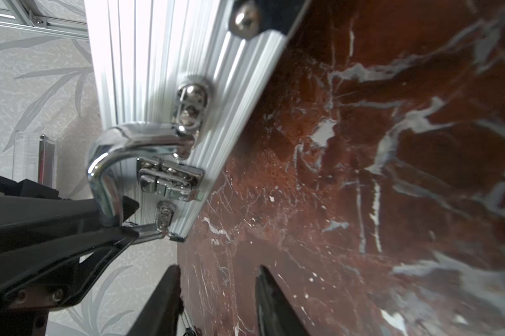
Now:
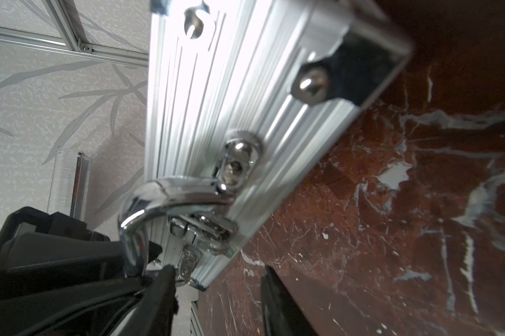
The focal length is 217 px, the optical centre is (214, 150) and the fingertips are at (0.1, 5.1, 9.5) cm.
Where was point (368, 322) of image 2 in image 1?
[303, 272]
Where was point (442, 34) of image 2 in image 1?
out of view
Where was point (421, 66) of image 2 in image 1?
[345, 20]
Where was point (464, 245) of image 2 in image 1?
[373, 192]
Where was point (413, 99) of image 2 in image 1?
[339, 55]
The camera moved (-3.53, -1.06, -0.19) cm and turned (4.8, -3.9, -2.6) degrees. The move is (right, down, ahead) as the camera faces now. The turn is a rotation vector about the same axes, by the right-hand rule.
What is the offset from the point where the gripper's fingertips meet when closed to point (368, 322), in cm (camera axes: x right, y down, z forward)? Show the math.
In image 1: (303, 272)
Lens distortion: small
Corrected for the turn = (303, 272) rotated by (-4.8, 3.9, 2.6) degrees = (320, 306)
Parallax in x = 320 - 368 = -48 px
Pixels from centre = 320 - 214 = 106 px
Depth = (focal length * move right - pixels from centre * move ahead) / parallax = (217 * (-3.53) - 106 * (-0.19)) / (-48) = (-766.01 - (-20.14)) / (-48) = -745.87 / (-48) = 15.5 cm
Right of the camera: about 11.1 cm
Down from the camera: about 11.5 cm
Offset = (right, down, depth) - fingertips = (11.1, 11.5, 15.5) - (0.1, 5.1, 9.5) = (11.0, 6.4, 6.0) cm
Between the fingers? no
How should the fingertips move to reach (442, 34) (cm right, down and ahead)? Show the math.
In image 1: out of view, so can't triangulate
Depth by eye: about 12.1 cm
Right of the camera: about 12.8 cm
Down from the camera: about -6.1 cm
Offset = (right, down, depth) - fingertips = (12.8, -6.1, 12.1) - (0.1, 5.1, 9.5) = (12.7, -11.2, 2.6) cm
Between the fingers? no
